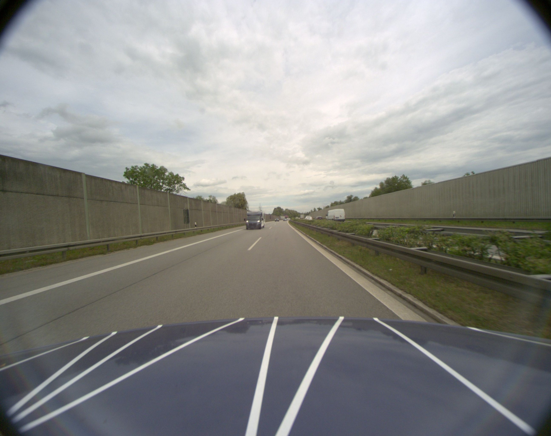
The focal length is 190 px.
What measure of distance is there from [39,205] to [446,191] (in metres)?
30.5

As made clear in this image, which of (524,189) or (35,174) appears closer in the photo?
(35,174)

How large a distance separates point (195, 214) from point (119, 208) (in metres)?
11.2

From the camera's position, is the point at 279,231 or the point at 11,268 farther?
the point at 279,231

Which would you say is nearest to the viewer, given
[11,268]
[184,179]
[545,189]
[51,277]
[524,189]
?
[51,277]

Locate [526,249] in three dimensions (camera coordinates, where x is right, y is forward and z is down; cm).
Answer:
(436, 338, 52)

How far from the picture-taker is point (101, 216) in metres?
11.4

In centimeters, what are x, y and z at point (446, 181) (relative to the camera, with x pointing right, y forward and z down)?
(1764, 2010, -404)

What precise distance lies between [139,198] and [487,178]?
28.0 meters

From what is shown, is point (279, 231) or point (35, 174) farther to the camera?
point (279, 231)

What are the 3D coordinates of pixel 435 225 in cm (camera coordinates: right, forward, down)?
(1540, 1875, 53)

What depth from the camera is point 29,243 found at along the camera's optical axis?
810 cm

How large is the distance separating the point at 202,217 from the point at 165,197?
8.17 meters

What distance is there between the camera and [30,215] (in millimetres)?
8228

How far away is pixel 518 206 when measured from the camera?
14126 millimetres

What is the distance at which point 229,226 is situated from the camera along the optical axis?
116ft

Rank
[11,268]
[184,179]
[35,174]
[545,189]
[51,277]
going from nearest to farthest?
[51,277]
[11,268]
[35,174]
[545,189]
[184,179]

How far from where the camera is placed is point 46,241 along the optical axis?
28.6 feet

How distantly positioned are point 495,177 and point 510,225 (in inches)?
182

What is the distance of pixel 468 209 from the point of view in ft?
58.9

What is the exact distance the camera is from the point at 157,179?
4164 cm

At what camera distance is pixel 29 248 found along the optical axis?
26.5 feet

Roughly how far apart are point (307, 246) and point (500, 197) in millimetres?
16859
